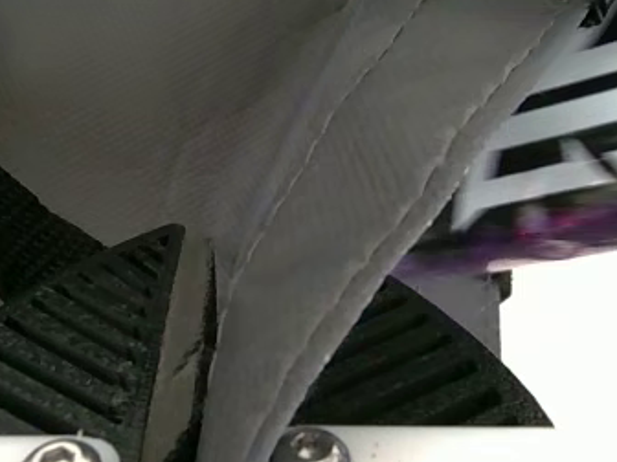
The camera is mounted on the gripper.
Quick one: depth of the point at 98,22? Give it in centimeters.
22.8cm.
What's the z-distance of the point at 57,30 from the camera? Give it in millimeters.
225mm.
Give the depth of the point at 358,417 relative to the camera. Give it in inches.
3.7in.
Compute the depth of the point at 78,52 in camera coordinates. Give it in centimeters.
22.4cm.
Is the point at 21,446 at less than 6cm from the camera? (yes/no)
No.
